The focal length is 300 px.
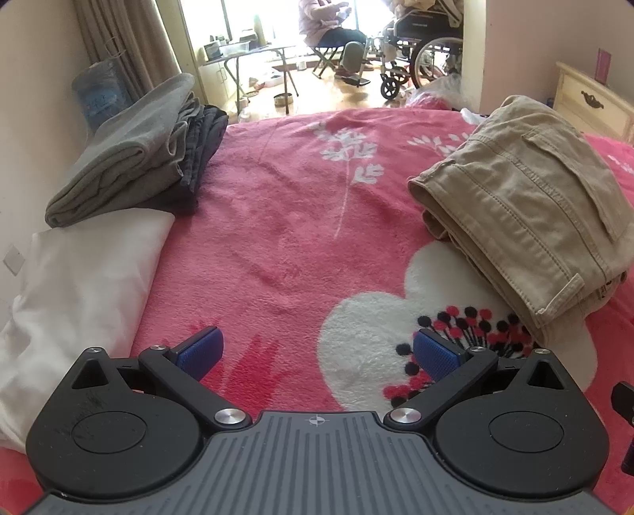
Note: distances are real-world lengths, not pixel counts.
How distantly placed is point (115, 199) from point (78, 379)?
0.320 meters

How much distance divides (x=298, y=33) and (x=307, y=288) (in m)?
2.591

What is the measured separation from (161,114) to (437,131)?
1.228 feet

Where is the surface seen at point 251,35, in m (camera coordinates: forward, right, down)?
(1.332, -0.391, -1.308)

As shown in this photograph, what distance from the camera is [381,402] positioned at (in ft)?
0.583

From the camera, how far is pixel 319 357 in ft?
0.669

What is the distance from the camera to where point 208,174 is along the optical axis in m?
0.375

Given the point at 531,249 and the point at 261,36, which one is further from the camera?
the point at 261,36

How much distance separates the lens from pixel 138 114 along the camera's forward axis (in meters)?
0.328

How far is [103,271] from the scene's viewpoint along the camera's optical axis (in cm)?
23.2

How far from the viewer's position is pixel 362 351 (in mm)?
202

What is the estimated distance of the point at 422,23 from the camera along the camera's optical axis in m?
1.182

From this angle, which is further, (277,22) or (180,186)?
(277,22)

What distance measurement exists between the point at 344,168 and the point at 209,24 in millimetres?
1899

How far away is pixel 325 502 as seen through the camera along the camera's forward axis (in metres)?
0.039

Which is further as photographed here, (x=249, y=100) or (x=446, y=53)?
(x=249, y=100)

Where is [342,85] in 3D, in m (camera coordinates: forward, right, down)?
(2.018, 0.185, -1.352)

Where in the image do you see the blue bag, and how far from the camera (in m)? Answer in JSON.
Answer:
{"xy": [99, 99], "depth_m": 0.880}
